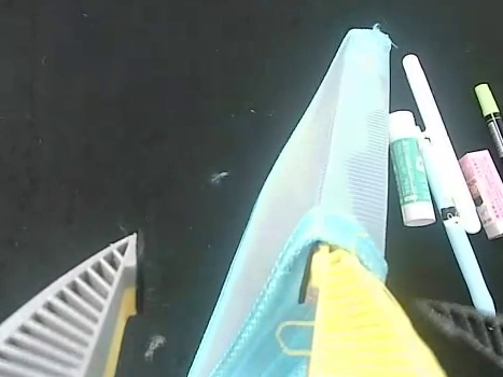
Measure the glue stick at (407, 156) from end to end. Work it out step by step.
Actual span ≈ 7.5 cm
Endpoints: (399, 111), (420, 225)
Span in the image = √((420 − 399)² + (225 − 111)²) = 116 px
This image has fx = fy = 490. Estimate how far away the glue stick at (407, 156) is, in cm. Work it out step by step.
Distance = focal length × actual span ÷ span in the image = 490 × 7.5 ÷ 116 = 31.7 cm
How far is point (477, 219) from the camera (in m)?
0.294
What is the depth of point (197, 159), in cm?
32.4
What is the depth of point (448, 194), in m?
0.298
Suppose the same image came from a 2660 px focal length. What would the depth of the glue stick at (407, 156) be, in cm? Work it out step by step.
Distance = focal length × actual span ÷ span in the image = 2660 × 7.5 ÷ 116 = 172.0 cm
